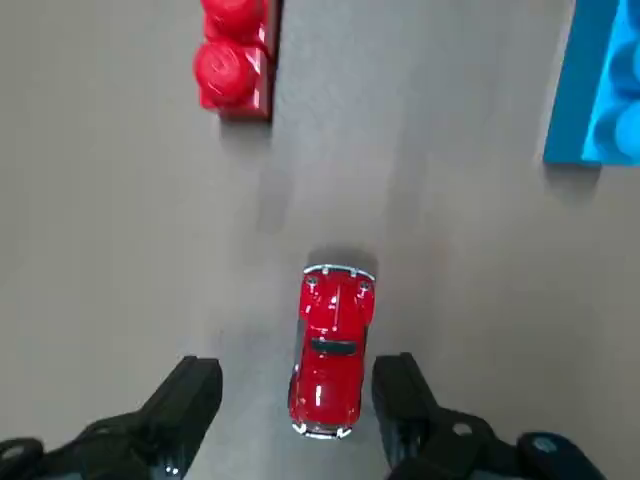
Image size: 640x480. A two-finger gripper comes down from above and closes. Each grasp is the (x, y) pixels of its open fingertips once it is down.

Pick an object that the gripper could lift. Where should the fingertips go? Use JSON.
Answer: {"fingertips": [[277, 346], [378, 359]]}

